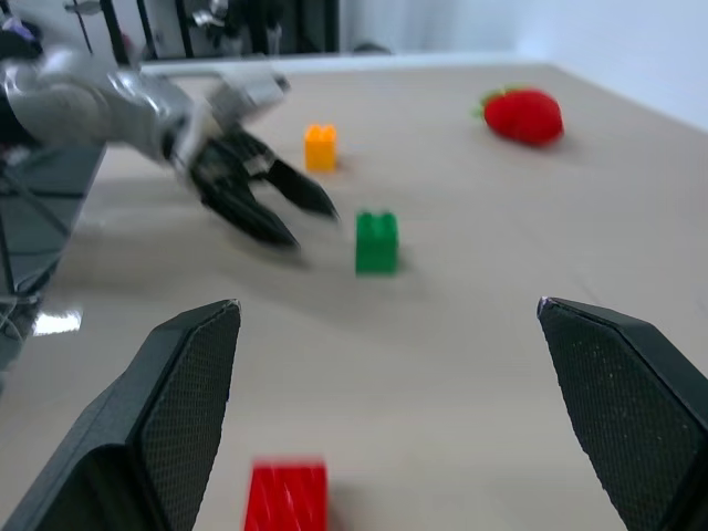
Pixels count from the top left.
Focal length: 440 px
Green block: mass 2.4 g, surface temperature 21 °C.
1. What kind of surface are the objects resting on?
A smooth, pale tabletop
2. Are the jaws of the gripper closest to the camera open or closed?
Wide open
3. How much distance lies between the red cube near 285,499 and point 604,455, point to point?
4.9 inches
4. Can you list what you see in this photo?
There are a red block, a green block, an orange block, a red strawberry-like object, another robot arm with a black gripper, and two dark gripper jaws in the foreground.
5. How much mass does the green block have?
2.4 g
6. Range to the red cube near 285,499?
6.5 inches
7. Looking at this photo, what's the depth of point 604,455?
3.0 inches
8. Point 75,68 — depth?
12.9 inches
